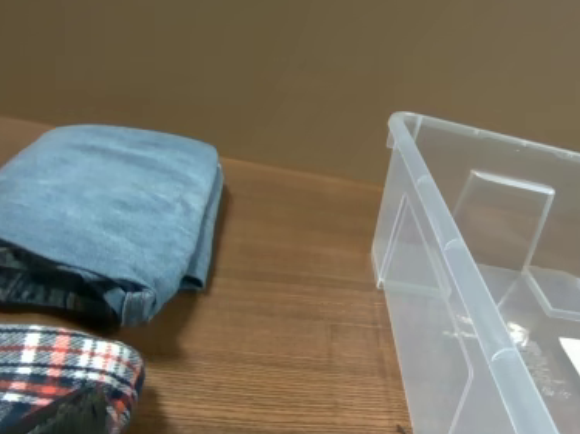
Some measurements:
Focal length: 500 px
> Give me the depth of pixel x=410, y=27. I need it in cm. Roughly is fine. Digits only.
54
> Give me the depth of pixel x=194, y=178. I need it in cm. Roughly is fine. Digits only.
46
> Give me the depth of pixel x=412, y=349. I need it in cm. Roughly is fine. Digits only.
34
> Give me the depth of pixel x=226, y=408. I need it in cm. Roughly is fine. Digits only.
30
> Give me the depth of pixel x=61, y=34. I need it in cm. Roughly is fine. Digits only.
56
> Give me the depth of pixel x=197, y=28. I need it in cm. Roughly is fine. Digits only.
55
